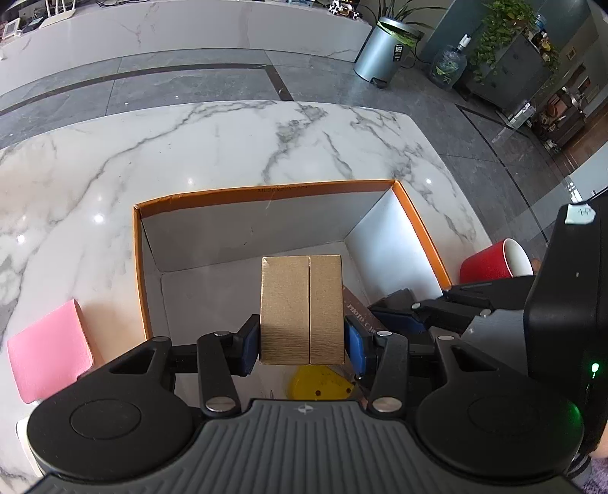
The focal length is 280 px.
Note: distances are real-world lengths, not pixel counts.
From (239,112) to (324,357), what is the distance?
35.8cm

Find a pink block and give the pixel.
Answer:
(49, 353)

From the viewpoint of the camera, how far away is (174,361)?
0.084 meters

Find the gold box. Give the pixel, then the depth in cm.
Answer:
(301,308), 12.6 cm

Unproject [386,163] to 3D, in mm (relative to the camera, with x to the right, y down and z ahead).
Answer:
(125, -135, 406)

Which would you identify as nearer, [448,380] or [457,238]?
[448,380]

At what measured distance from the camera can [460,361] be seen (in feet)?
0.257

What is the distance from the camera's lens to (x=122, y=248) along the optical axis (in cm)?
23.2

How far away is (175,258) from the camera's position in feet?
0.693

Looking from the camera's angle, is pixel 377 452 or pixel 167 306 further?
pixel 167 306

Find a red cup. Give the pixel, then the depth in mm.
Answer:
(494, 262), 278 mm

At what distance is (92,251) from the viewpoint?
0.218m

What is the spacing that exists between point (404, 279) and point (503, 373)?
0.575 feet

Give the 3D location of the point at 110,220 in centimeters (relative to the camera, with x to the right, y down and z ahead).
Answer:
(-19.8, -3.2, 23.8)

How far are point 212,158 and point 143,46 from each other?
141.0cm

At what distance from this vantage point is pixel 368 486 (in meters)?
0.035

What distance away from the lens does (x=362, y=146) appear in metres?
0.407

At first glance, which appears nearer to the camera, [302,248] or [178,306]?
[178,306]

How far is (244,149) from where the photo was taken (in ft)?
1.081

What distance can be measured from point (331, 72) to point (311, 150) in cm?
132.8

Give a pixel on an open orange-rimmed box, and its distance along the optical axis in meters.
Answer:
(265, 193), 0.177 meters
